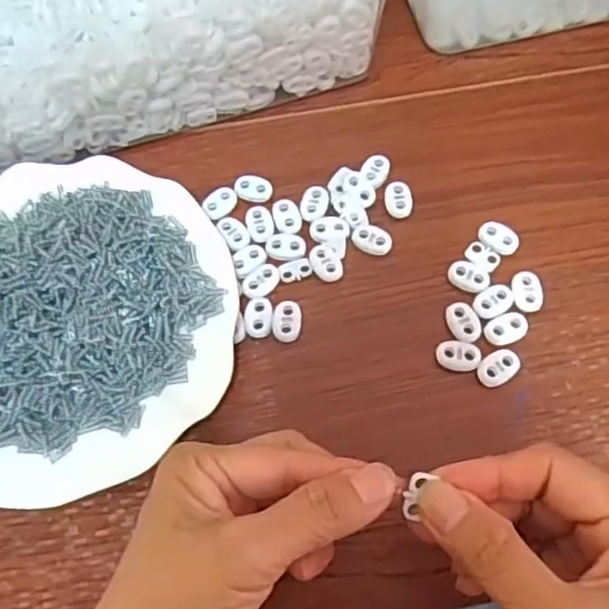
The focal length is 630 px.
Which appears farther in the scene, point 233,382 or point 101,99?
point 101,99

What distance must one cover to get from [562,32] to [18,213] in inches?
14.11

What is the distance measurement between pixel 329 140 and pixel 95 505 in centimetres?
24.6

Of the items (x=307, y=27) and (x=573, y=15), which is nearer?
(x=307, y=27)

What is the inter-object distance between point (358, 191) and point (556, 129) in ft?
0.430

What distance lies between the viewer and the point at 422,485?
232mm

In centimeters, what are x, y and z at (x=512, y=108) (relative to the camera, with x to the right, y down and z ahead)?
(12.9, -12.2, 39.4)

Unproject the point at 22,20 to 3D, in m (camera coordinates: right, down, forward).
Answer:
(-0.176, -0.177, 0.394)

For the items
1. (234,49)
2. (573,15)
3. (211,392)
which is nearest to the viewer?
(211,392)

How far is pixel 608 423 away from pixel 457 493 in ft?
0.440

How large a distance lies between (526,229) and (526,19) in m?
0.148

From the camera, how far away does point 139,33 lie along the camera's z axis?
1.134ft

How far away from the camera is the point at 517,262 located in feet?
1.159

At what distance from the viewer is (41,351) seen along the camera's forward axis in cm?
32.4

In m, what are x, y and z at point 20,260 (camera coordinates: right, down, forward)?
(-0.150, -0.023, 0.333)

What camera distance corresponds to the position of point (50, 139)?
0.364 m

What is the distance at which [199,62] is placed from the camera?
34.6 cm

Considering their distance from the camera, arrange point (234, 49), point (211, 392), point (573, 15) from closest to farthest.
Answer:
point (211, 392) → point (234, 49) → point (573, 15)

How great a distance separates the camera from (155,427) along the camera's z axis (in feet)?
1.009

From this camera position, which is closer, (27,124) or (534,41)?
(27,124)

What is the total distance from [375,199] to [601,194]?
0.436ft

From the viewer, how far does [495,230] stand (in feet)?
1.164

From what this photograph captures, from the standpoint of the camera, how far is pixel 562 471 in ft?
0.740
